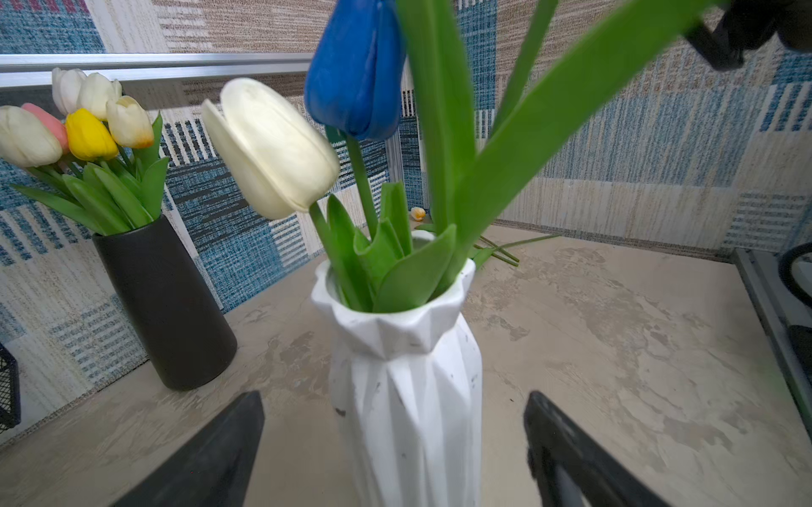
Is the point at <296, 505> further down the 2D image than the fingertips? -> Yes.
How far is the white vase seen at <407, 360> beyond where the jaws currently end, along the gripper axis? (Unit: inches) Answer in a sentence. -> In the pointing direction, the distance still to close between the jaws and the white vase seen at <407, 360> is 0.8 in.
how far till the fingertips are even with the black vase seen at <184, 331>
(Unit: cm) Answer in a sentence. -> The black vase seen at <184, 331> lies ahead of the gripper tips, along the gripper axis, by 22.1 cm.
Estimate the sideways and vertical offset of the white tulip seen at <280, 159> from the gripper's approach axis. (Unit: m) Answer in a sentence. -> To center the white tulip seen at <280, 159> on the tool axis, the gripper moves 0.033 m to the left and 0.070 m up.
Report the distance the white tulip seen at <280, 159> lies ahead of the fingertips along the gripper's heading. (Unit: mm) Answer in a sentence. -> The along-axis distance from the fingertips to the white tulip seen at <280, 159> works out to 31 mm.
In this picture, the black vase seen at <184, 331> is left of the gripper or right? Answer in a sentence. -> To reach the black vase seen at <184, 331>, the hand has to go left.
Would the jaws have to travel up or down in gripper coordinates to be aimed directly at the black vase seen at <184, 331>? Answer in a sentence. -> For pointing at the black vase seen at <184, 331>, the required vertical shift in the gripper's own frame is down.
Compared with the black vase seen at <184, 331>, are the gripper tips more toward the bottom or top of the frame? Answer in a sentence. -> The gripper tips are nearer the bottom of the frame than the black vase seen at <184, 331>.
